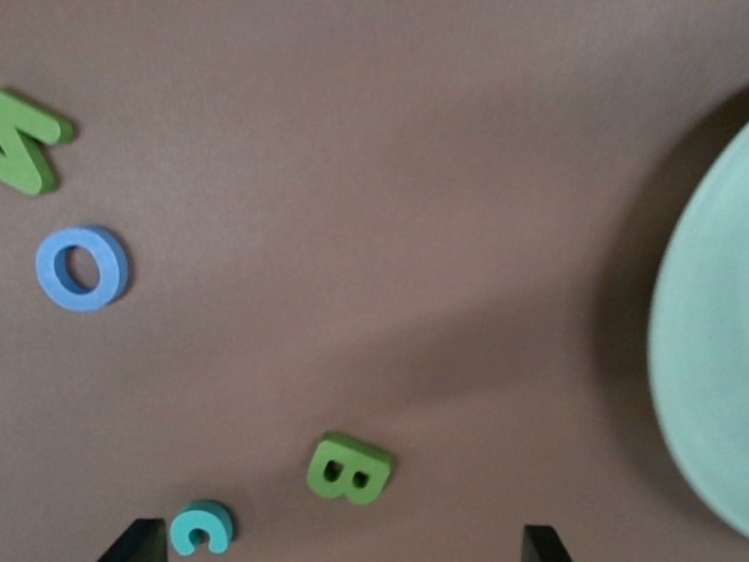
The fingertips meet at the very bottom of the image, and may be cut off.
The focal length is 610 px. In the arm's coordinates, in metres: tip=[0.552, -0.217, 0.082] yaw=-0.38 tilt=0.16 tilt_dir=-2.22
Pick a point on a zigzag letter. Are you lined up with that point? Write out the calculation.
Zigzag letter: pixel (16, 162)
Spot straight below the gripper: (367, 425)
Offset right in the image ≈ -0.125 m
Offset up in the image ≈ 0.108 m
Image right, in the arm's axes = (cos(yaw), sin(yaw)) = (cos(-0.38), sin(-0.38)) = (0.929, -0.371)
Image up, in the arm's axes = (-sin(yaw), cos(yaw)) = (0.371, 0.929)
Move = offset right × image right + offset up × image up = -0.125 × (0.929, -0.371) + 0.108 × (0.371, 0.929) = (-0.076, 0.147) m
Goal = tip + move = (0.552, -0.217) + (-0.076, 0.147) = (0.476, -0.070) m
Distance to move = √((-0.076)² + 0.147²) = 0.165 m
Lined up (within 0.02 m)? 0.165 ≥ 0.02, so no
